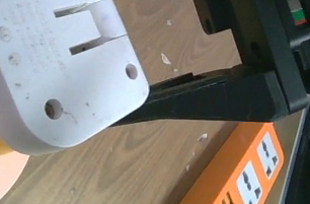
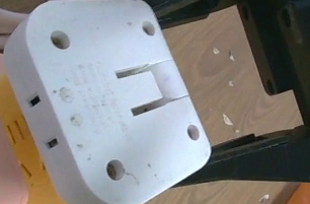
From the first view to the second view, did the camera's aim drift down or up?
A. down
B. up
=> B. up
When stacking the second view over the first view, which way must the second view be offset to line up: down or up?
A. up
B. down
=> A. up
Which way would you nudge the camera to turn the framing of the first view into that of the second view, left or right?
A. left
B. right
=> A. left
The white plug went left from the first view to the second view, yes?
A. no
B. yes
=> A. no
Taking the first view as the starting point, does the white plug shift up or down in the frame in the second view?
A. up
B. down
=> B. down
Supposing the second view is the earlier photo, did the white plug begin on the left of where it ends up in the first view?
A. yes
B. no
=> B. no
